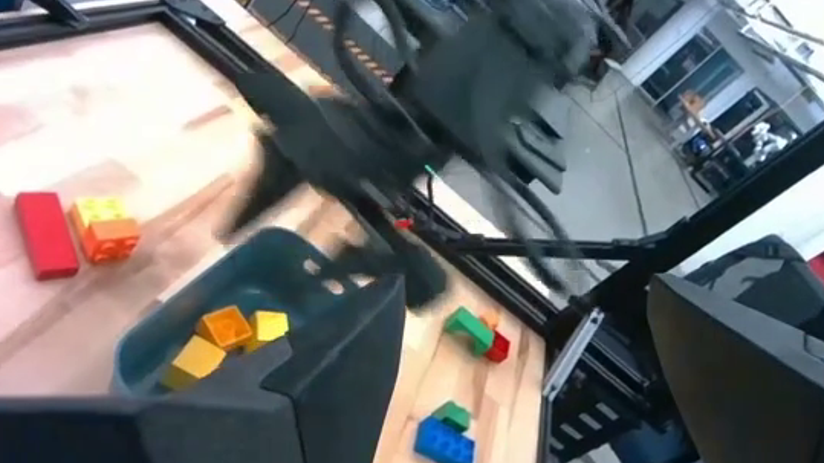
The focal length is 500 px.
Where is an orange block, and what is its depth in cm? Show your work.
Location: (223, 324)
Endpoints: (216, 310), (231, 349)
Size in the image = √((231 − 216)² + (349 − 310)²) = 42 px
True size ≈ 3.7 cm
Depth = focal length × true size ÷ size in the image = 500 × 3.7 ÷ 42 = 44.0 cm
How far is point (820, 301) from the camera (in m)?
1.519
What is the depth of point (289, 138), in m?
0.295
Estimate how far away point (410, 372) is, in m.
0.570
